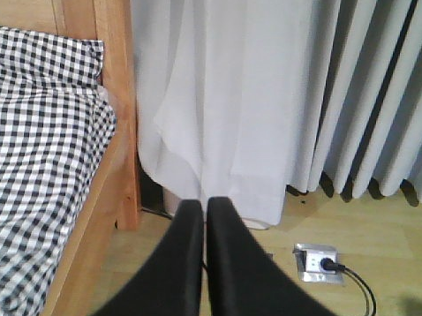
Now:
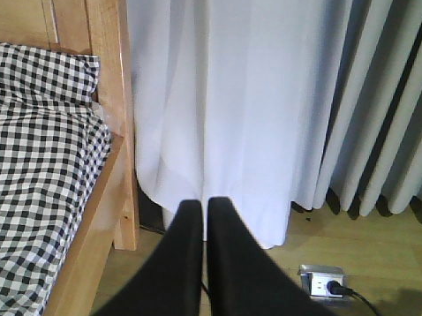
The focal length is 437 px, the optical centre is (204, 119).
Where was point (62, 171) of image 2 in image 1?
[71, 145]
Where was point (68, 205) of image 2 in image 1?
[77, 175]
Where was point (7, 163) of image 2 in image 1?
[20, 137]
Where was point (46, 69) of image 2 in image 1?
[54, 53]
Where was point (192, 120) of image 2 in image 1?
[192, 104]
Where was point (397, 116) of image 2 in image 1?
[387, 100]
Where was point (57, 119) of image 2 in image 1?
[66, 98]
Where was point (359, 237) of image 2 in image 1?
[352, 218]
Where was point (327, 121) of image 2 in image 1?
[319, 108]
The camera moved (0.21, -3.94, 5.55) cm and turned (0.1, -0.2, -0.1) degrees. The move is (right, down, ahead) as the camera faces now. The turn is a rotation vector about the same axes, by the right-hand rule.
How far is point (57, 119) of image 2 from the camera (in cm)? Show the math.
In image 1: (66, 98)
Lens distortion: small
With the camera's turn undone = (66, 98) rotated by (-0.1, 0.2, 0.1) degrees = (68, 99)
Parallax in y = 99 − 119 = -20 px
Pixels from centre = 99 − 119 = -20 px
Depth = (focal length × move down − pixels from centre × move ahead) ÷ parallax = (437 × (-3.94) − (-20) × 5.55) ÷ (-20) = (-1721.78 − (-111)) ÷ (-20) = -1610.78 ÷ (-20) = 80.5 cm
